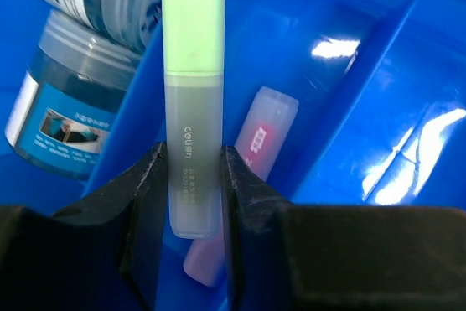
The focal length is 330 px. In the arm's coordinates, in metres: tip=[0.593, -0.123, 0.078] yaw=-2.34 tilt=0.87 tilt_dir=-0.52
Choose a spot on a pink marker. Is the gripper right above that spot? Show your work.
Pink marker: at (260, 129)
Spot straight below the gripper: (195, 152)
Gap right in the image ≈ 0.026 m
Gap up in the image ≈ 0.009 m
Image right, in the arm's axes = (cos(yaw), sin(yaw)) = (cos(-2.34), sin(-2.34)) = (-0.696, -0.718)
Image up, in the arm's axes = (-sin(yaw), cos(yaw)) = (0.718, -0.696)
Move = gap right * image right + gap up * image up = 0.026 * (-0.696, -0.718) + 0.009 * (0.718, -0.696) = (-0.012, -0.025) m
New position = tip + move = (0.593, -0.123) + (-0.012, -0.025) = (0.581, -0.148) m
Distance to move = sqrt((-0.012)^2 + (-0.025)^2) = 0.028 m
Lined up (within 0.02 m)? 0.028 >= 0.02, so no
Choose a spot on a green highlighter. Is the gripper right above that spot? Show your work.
Green highlighter: at (193, 95)
Spot straight below the gripper: (195, 152)
Gap right in the image ≈ 0.007 m
Gap up in the image ≈ 0.025 m
Image right, in the arm's axes = (cos(yaw), sin(yaw)) = (cos(-2.34), sin(-2.34)) = (-0.696, -0.718)
Image up, in the arm's axes = (-sin(yaw), cos(yaw)) = (0.718, -0.696)
Move = gap right * image right + gap up * image up = 0.007 * (-0.696, -0.718) + 0.025 * (0.718, -0.696) = (0.013, -0.022) m
New position = tip + move = (0.593, -0.123) + (0.013, -0.022) = (0.606, -0.145) m
Distance to move = sqrt(0.013^2 + (-0.022)^2) = 0.026 m
Lined up (within 0.02 m)? 0.026 >= 0.02, so no
